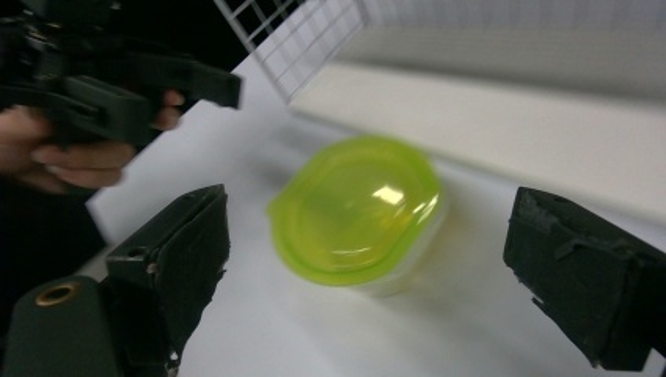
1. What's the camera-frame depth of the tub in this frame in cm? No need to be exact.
21 cm
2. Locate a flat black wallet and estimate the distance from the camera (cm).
I'd need a view that shows the flat black wallet, and this one doesn't.
